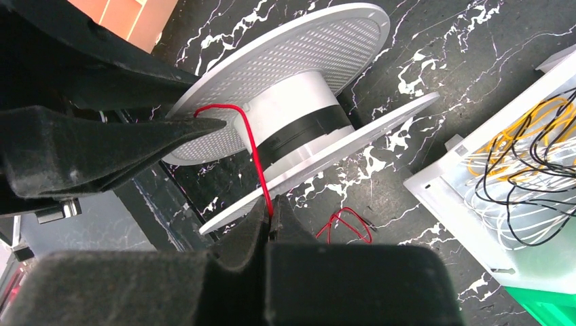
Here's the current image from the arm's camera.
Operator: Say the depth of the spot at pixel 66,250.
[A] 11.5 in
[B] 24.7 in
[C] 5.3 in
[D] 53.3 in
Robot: [B] 24.7 in
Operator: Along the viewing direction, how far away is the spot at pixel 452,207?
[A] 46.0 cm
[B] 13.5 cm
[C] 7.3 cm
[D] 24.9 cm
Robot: [D] 24.9 cm
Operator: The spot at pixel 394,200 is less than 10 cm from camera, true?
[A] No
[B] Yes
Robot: [A] No
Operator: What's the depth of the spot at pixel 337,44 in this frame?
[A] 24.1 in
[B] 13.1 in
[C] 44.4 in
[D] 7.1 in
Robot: [D] 7.1 in
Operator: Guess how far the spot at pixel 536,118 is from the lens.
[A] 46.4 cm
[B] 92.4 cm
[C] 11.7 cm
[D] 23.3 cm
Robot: [D] 23.3 cm
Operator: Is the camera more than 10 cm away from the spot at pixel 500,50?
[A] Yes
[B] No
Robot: [A] Yes
